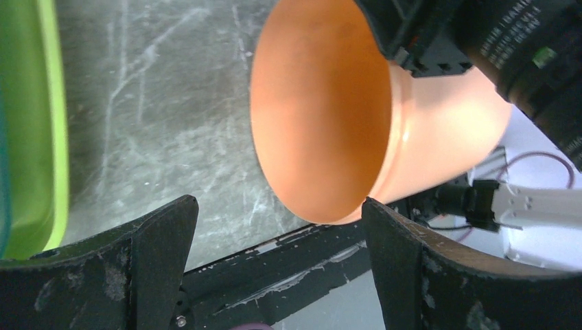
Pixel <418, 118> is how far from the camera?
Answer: approx. 23.4 centimeters
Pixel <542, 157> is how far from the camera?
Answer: approx. 68.6 centimeters
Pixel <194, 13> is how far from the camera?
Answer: approx. 35.5 centimeters
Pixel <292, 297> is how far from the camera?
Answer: approx. 43.8 centimeters
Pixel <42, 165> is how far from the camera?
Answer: approx. 29.0 centimeters
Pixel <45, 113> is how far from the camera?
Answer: approx. 28.8 centimeters
